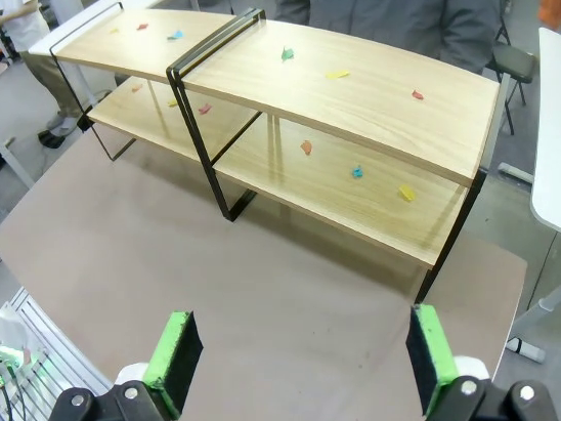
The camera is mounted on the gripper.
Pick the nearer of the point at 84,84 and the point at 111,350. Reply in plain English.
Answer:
The closer one is the point at 111,350.
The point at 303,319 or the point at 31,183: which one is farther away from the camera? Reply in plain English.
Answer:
Looks like the point at 31,183.
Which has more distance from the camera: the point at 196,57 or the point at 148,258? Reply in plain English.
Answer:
The more distant is the point at 148,258.
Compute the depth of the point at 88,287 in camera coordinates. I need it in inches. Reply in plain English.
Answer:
Estimated at 27.4 inches.
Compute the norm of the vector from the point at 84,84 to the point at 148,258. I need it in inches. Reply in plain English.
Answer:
55.8 inches or so.
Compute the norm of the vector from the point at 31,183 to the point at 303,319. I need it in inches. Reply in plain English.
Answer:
I'd say 87.4 inches.
